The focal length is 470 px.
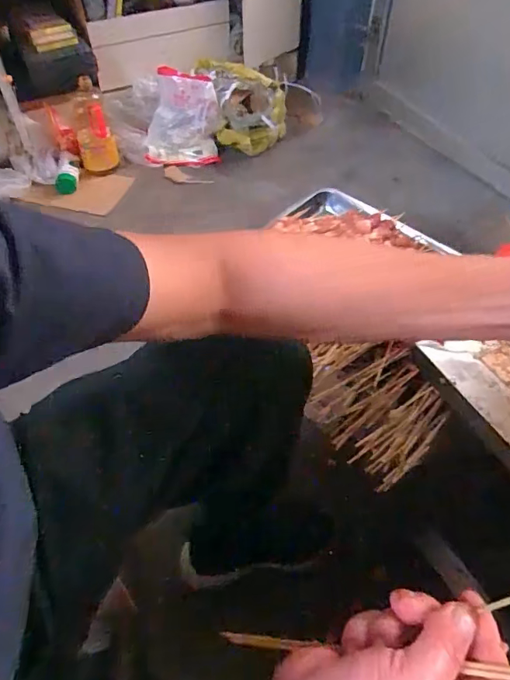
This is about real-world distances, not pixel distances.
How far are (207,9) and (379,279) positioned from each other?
56.71 inches

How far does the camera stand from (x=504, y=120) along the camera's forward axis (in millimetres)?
1407

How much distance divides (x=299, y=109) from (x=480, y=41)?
1.919ft

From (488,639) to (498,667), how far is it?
0.012m

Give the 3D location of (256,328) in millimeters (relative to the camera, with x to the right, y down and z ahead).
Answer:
(1, -10, 333)

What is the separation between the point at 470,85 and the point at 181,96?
36.20 inches

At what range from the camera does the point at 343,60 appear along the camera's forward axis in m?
1.678

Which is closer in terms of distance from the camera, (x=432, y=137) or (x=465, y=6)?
(x=465, y=6)

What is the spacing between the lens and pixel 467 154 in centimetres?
152.2

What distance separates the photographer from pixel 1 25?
3.907 ft

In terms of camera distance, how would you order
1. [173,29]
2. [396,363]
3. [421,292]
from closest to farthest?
[421,292] < [396,363] < [173,29]

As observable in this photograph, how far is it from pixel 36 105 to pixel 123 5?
1.483 feet

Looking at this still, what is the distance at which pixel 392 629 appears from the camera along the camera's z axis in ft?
0.971

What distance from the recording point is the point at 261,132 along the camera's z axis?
4.409 feet

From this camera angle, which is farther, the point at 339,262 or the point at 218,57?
the point at 218,57

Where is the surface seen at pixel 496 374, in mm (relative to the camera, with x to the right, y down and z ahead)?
(200, 25, 404)

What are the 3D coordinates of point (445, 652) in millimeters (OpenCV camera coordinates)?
(97, 157, 268)

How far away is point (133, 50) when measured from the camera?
1.337m

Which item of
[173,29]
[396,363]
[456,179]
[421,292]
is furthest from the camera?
[456,179]

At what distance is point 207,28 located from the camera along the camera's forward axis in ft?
4.557

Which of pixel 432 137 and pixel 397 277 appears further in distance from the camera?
pixel 432 137

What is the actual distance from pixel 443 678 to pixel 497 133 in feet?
5.215

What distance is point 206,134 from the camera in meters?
1.356
